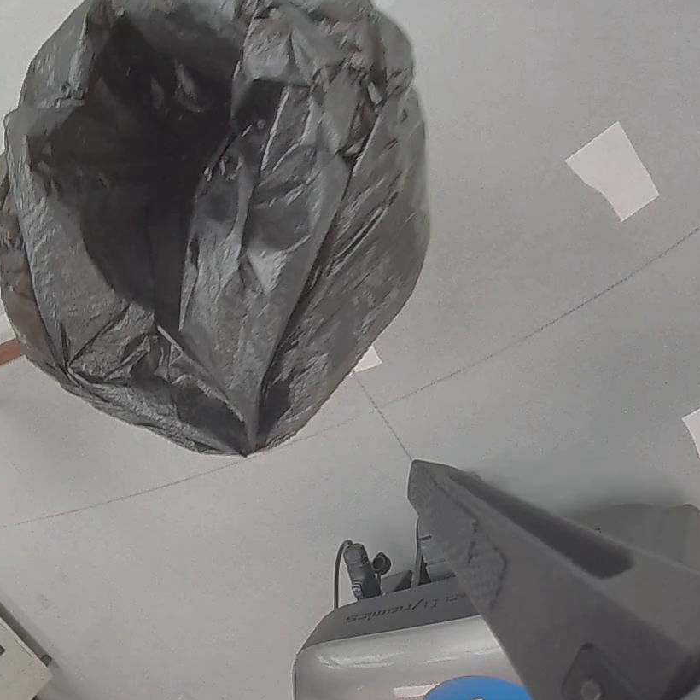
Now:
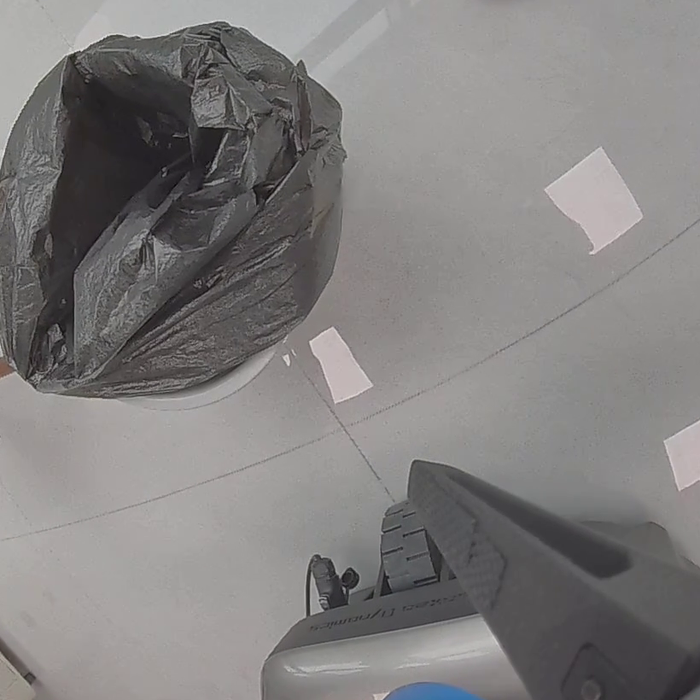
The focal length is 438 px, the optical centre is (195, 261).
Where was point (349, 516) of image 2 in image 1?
[382, 500]
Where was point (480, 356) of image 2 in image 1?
[522, 332]
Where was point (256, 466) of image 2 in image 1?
[283, 448]
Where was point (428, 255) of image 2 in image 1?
[470, 225]
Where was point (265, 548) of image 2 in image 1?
[290, 532]
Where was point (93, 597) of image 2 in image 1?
[110, 580]
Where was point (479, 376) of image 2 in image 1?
[521, 354]
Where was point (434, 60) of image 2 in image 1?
[477, 17]
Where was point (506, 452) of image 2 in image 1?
[545, 432]
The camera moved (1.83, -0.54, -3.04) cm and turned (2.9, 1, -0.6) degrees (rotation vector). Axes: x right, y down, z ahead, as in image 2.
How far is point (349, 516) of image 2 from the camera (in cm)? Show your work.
Same point in image 1: (382, 500)
Lens distortion: too large to triangulate
Depth by eye: about 48.3 cm
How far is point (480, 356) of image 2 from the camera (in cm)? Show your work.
Same point in image 1: (522, 332)
Lens distortion: too large to triangulate
Depth by eye: about 37.7 cm
